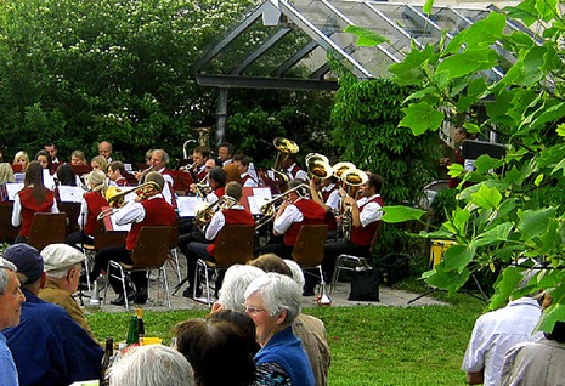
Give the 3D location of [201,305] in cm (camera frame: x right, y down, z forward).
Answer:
(-99, 136, 1474)

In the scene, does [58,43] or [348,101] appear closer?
[348,101]

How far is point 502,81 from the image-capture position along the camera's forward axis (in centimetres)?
279

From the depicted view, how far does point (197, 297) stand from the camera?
15189 millimetres

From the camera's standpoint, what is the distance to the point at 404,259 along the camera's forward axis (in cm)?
1725

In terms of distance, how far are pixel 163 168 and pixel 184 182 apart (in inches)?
35.7

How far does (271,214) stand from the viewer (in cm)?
1638

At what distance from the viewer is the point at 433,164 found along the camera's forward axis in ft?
58.5

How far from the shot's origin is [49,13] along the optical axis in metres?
23.0

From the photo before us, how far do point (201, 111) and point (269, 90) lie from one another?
1409 mm

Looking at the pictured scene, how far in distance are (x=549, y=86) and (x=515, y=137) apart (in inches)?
11.2

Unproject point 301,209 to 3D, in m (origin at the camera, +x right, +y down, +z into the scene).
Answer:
(0.25, 0.21, 15.40)

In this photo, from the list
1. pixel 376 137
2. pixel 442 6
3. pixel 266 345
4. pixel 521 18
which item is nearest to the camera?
pixel 521 18

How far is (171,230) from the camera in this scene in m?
13.9

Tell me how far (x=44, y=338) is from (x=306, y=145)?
56.5 feet

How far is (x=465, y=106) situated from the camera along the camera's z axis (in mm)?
2816

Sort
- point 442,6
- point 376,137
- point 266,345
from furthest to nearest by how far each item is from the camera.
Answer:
point 442,6 > point 376,137 > point 266,345

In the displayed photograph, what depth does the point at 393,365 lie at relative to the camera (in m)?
11.9

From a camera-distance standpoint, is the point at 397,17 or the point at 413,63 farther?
the point at 397,17

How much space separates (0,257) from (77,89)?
1635 centimetres

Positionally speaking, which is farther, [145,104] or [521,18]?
[145,104]

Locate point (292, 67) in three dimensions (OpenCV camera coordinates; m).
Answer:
(0.18, -2.37, 22.96)

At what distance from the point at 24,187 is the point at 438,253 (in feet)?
17.5
